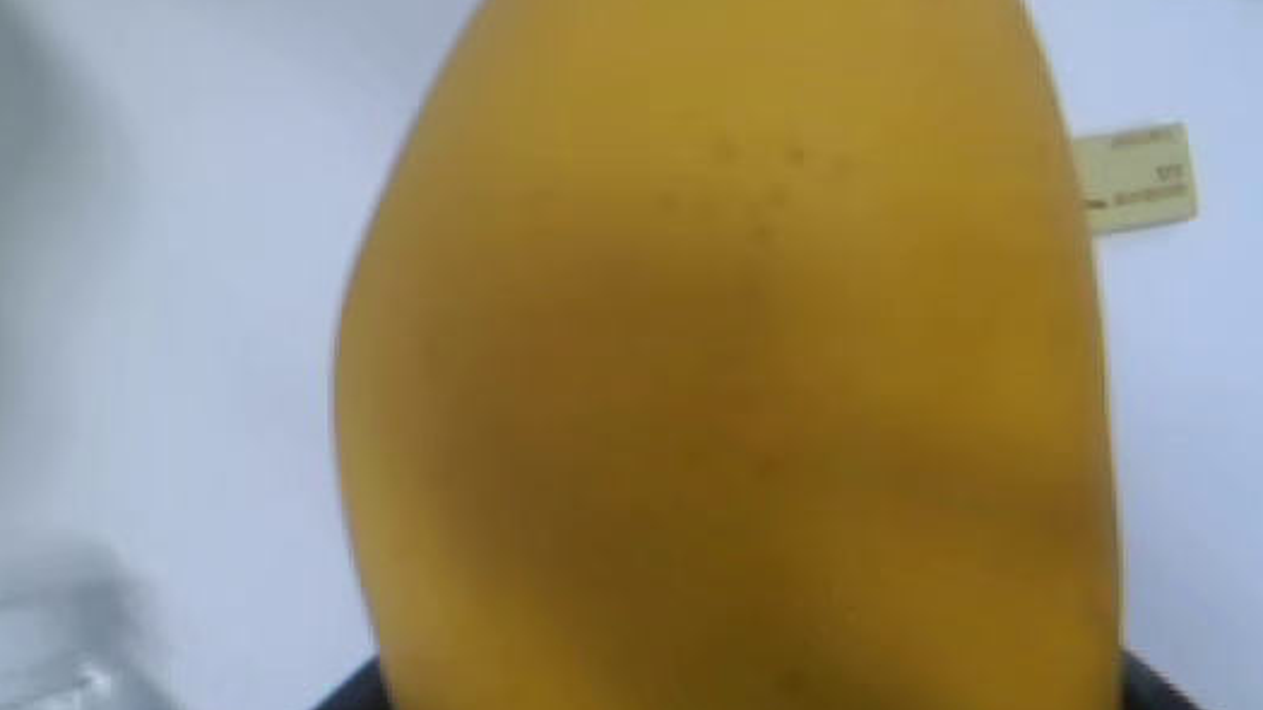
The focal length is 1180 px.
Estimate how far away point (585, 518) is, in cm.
7.9
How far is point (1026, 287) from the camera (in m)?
0.081
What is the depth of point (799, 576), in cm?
7.7
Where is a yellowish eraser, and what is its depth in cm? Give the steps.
Position in the image: (1136, 174)
Edge pixels: (1129, 130), (1146, 227)
Span in the image = sqrt((1146 - 1129)**2 + (227 - 130)**2) = 98 px
Real span ~ 2.1 cm
Distance from the camera = focal length * real span / span in the image = 1180 * 2.1 / 98 = 25.3 cm
